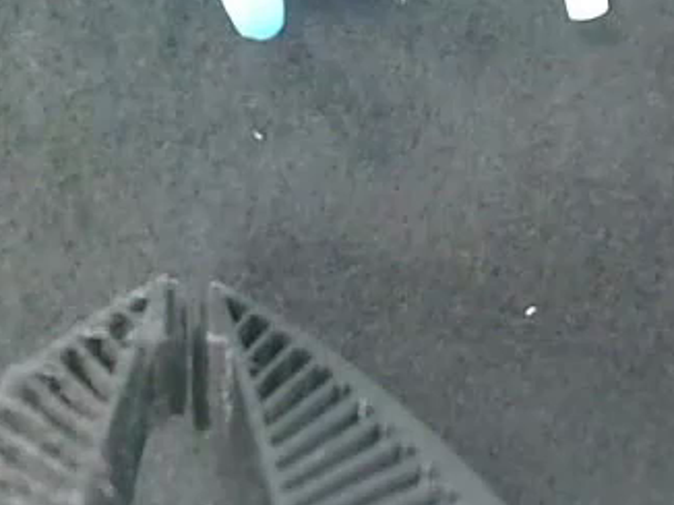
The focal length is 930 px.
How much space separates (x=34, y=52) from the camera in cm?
15.1

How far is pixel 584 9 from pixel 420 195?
4.1 centimetres

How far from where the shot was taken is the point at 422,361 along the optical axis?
6.08 inches

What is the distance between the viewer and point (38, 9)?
0.151 meters

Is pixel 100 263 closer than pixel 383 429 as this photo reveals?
No

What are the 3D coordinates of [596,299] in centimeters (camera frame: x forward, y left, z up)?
(15.6, -4.2, -0.7)

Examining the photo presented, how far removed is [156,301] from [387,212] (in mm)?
46

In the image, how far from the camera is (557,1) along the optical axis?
15.7cm

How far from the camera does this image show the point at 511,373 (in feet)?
0.509

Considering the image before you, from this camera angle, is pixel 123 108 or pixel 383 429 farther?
pixel 123 108

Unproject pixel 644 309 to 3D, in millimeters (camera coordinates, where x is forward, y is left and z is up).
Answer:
(157, -50, -9)

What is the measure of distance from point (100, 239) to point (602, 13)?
0.092m

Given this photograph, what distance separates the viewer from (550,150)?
0.512ft

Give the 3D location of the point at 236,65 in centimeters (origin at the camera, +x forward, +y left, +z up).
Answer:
(15.3, 1.7, 3.1)

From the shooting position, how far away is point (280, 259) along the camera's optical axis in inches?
6.03

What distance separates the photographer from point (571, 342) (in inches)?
6.14

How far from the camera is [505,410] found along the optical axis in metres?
0.155

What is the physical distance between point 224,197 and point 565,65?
0.061m

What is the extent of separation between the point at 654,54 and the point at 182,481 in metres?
0.104

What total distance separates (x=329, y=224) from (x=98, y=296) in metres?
0.040
